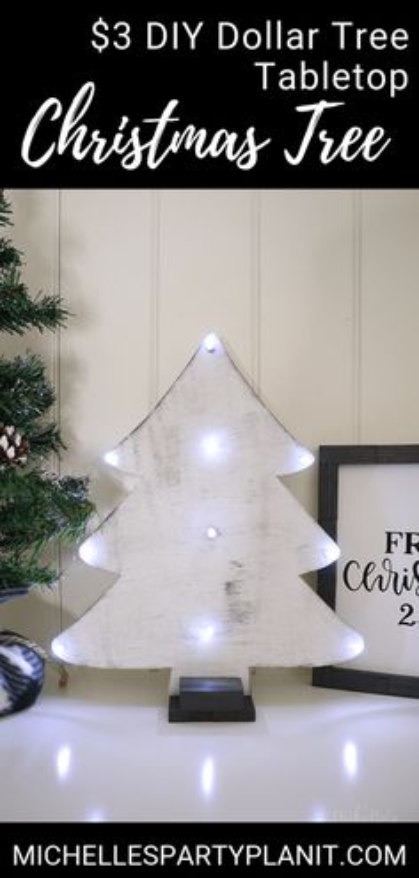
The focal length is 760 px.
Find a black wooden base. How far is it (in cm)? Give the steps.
Position in the image: (212, 701)
Opposite edges: (169, 701), (252, 701)
Apparent size = 252 − 169 = 83 px
Physical size ≈ 6.8 cm
Depth = focal length × physical size / apparent size = 760 × 6.8 / 83 = 62.3 cm
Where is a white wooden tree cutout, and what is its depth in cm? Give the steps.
Position in the image: (210, 541)
Opposite edges: (203, 673), (213, 336)
Apparent size = √((213 − 203)² + (673 − 336)²) = 337 px
Physical size ≈ 28.5 cm
Depth = focal length × physical size / apparent size = 760 × 28.5 / 337 = 64.3 cm
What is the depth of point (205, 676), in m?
0.648
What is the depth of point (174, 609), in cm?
63.8
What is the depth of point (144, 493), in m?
0.649
